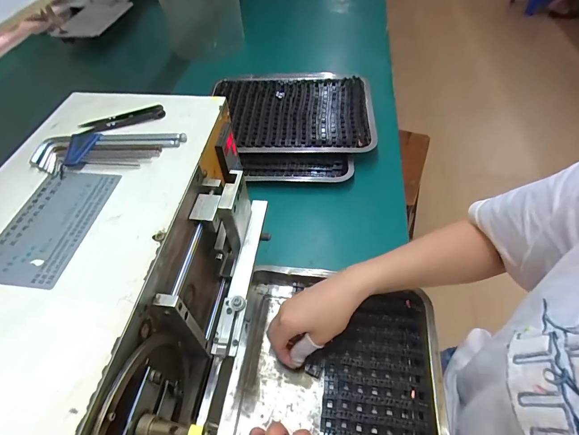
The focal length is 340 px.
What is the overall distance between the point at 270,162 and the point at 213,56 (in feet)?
1.937

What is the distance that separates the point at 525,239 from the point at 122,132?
0.443 m

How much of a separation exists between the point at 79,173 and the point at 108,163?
30 mm

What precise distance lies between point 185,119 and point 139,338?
25.6cm

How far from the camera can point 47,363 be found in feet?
0.770

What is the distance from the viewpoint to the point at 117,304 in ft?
0.855

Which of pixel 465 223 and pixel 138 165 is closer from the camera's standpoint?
pixel 138 165

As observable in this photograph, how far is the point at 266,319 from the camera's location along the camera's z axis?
19.52 inches

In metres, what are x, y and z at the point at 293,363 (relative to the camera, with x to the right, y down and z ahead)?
(0.005, 0.184, 0.429)

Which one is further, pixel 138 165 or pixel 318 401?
pixel 318 401

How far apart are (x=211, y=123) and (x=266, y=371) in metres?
0.327

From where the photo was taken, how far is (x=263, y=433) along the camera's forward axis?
1.029 feet

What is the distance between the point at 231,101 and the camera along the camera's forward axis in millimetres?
800

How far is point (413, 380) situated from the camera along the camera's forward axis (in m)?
0.422

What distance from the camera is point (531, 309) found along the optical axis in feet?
0.974

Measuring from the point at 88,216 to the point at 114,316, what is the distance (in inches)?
4.48

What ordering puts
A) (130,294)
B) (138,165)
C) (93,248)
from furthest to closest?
(138,165)
(93,248)
(130,294)

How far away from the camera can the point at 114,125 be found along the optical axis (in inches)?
15.69

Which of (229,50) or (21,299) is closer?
(21,299)

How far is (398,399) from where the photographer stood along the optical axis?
413 millimetres

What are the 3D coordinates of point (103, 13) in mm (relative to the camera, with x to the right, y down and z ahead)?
(-702, -767, 1277)

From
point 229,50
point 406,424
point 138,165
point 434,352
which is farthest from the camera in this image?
point 229,50

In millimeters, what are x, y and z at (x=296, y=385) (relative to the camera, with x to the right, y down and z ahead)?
(9, 220, 443)
